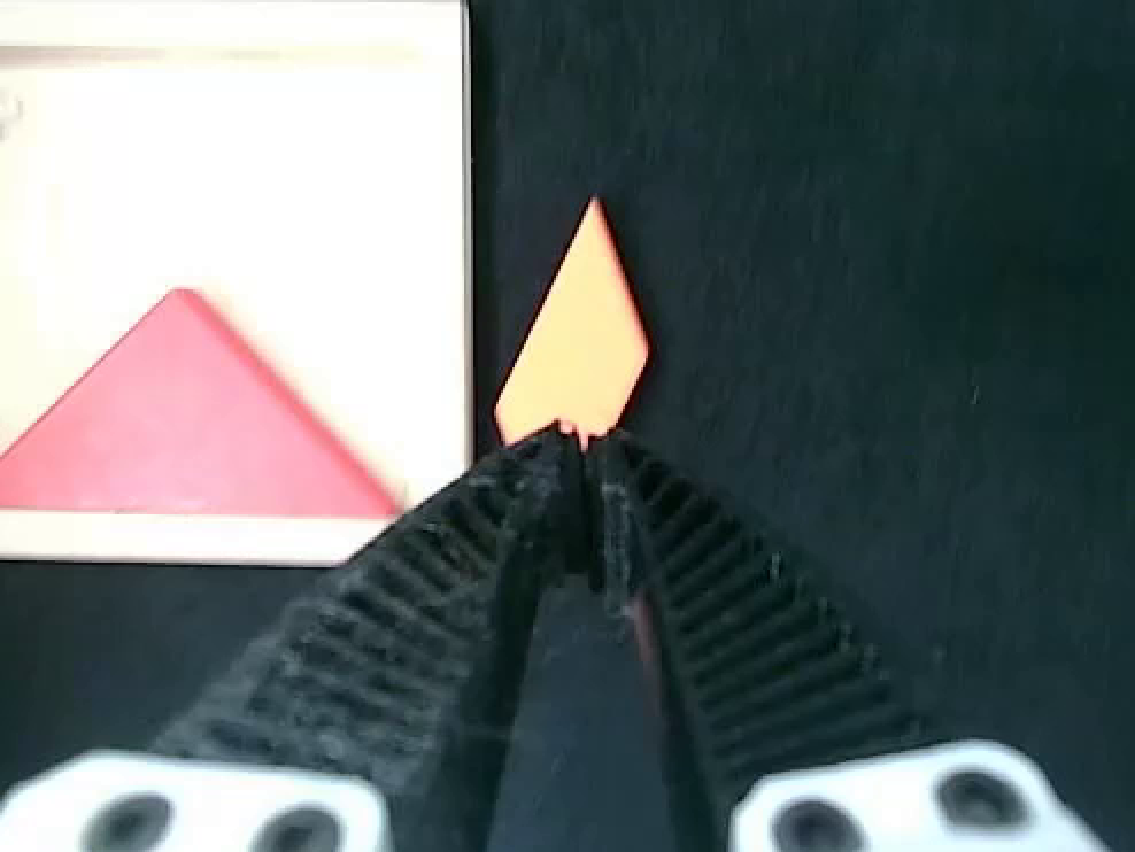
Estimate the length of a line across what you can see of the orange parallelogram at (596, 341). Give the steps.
True size ≈ 2.5 cm
Endpoints: (538, 314), (644, 364)
Size in the image = √((644 − 538)² + (364 − 314)²) = 117 px
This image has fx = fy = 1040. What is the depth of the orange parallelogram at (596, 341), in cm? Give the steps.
Depth = focal length × true size ÷ size in the image = 1040 × 2.5 ÷ 117 = 22.2 cm
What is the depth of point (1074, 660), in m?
0.233
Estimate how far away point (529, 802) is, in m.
0.234
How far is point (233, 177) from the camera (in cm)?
22.8
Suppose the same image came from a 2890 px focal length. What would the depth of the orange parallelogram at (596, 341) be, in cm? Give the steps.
Depth = focal length × true size ÷ size in the image = 2890 × 2.5 ÷ 117 = 61.8 cm
